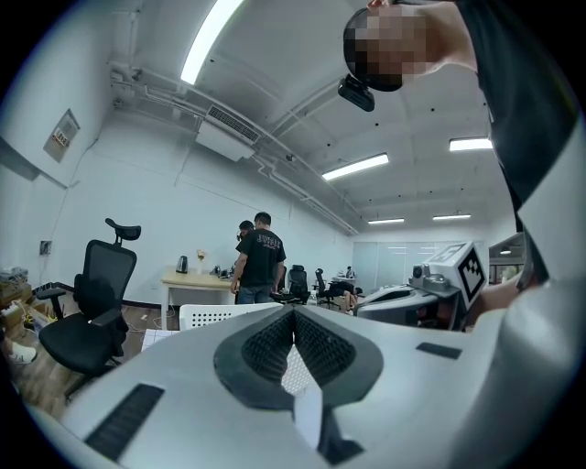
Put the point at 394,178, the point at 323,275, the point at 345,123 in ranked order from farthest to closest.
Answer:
the point at 323,275, the point at 394,178, the point at 345,123

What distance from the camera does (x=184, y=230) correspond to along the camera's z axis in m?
1.96

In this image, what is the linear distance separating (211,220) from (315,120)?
263.8 centimetres

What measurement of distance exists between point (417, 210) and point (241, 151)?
19.354ft

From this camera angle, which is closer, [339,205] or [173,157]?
[173,157]

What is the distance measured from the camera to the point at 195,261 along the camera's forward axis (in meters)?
2.07

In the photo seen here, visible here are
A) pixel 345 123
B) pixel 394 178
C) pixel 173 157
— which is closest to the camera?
pixel 173 157

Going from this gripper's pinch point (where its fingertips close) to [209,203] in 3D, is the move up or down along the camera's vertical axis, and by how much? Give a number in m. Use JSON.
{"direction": "up", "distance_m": 0.650}

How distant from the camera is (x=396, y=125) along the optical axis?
1.70m

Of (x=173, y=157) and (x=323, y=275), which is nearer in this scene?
(x=173, y=157)

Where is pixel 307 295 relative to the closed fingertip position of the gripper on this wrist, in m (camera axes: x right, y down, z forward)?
(0.385, 1.354, 3.047)

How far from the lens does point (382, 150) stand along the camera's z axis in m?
2.37

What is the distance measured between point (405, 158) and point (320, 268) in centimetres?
346.7

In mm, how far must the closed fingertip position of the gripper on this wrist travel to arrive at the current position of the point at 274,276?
1487

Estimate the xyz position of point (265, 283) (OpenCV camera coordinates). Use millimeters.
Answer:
(-269, 491, 1397)

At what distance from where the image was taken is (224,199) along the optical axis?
2.45 metres

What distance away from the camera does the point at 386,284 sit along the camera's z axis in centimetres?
439.0

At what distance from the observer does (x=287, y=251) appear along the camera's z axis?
348.6cm

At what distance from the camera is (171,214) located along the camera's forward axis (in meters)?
1.81

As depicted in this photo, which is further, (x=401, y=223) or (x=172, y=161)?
(x=401, y=223)

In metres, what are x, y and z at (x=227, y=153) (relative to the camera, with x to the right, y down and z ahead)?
(-1.160, -1.535, 2.186)

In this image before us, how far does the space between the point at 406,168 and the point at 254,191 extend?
369.2 cm

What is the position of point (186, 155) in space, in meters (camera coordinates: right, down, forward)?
(-1.844, -1.445, 1.889)

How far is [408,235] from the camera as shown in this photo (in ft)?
14.01

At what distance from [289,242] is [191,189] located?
8.072 ft

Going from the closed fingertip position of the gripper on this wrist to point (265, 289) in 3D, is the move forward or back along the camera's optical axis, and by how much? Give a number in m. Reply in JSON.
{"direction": "forward", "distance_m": 1.321}

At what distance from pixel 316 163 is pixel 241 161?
1.82 m
